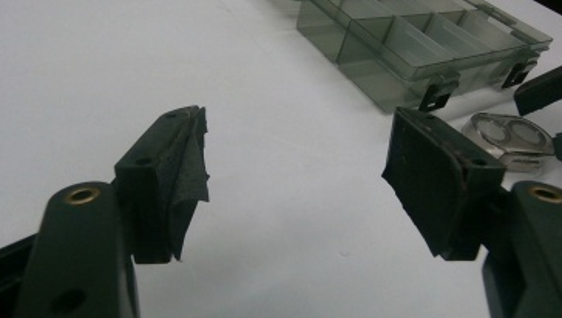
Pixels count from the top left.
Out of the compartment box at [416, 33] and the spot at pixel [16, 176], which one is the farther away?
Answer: The compartment box at [416, 33]
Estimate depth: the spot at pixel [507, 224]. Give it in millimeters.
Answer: About 72 millimeters
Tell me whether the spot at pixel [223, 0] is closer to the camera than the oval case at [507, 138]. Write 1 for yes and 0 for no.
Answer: 0
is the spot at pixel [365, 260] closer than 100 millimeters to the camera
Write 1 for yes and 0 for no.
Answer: 0
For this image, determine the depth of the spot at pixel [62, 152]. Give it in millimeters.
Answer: About 166 millimeters
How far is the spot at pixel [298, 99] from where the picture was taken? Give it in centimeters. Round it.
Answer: About 23 centimeters
